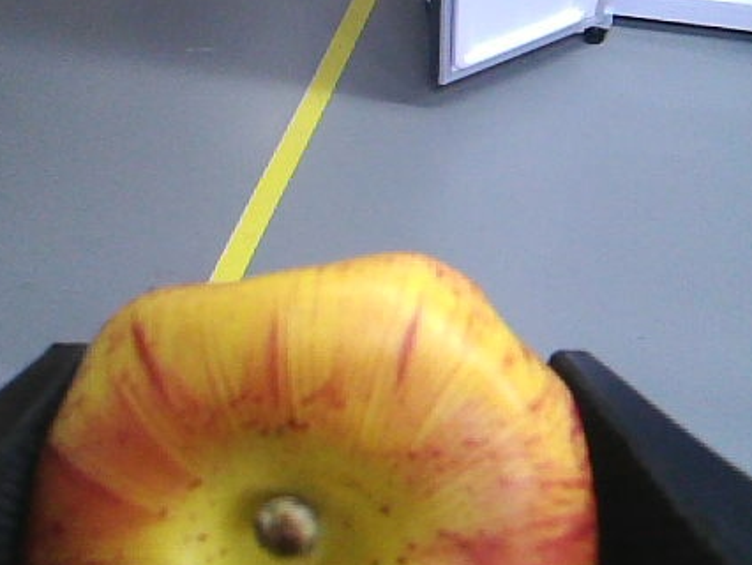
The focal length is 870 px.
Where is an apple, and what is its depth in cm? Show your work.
Position in the image: (323, 454)
Opposite edges: (43, 449), (585, 449)
Apparent size = 585 - 43 = 542 px
Real size: about 6.0 cm
Distance = focal length * real size / apparent size = 870 * 6.0 / 542 = 9.6 cm
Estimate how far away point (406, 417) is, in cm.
9.0
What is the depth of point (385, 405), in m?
0.09
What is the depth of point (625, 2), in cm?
182.9
